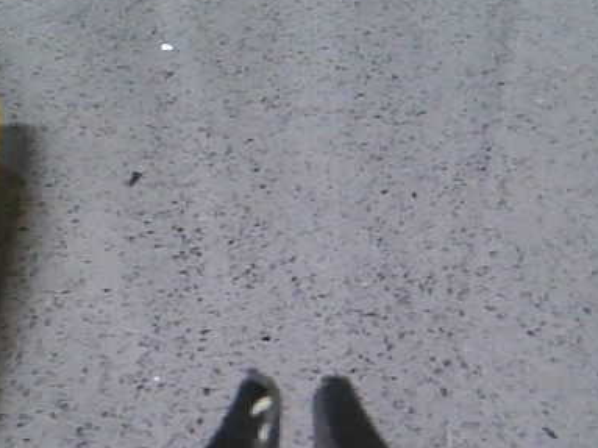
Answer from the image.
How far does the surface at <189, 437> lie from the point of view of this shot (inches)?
9.1 inches
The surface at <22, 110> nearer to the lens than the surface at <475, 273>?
nope
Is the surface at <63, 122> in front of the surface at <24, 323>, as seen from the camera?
nope
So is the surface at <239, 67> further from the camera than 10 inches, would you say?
yep
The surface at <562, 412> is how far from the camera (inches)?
9.2 inches
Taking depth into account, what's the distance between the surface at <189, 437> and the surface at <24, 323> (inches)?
3.0 inches
